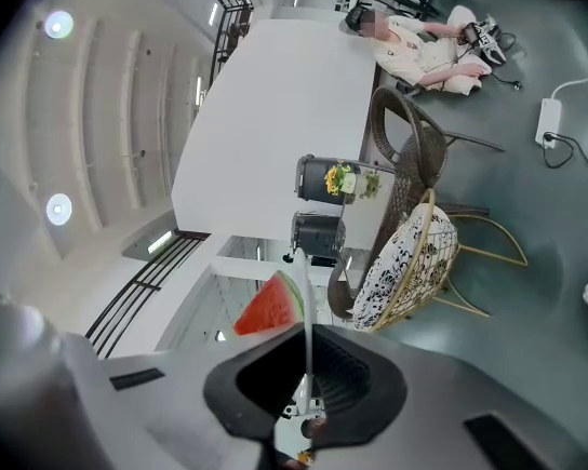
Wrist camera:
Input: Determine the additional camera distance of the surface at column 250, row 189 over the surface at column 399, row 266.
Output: 2.4m.
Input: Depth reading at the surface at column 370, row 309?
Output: 0.3m.
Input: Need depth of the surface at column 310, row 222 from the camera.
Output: 2.2m.
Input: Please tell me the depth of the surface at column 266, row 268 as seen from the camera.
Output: 2.4m.
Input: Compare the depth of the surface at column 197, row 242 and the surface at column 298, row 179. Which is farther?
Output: The surface at column 197, row 242.
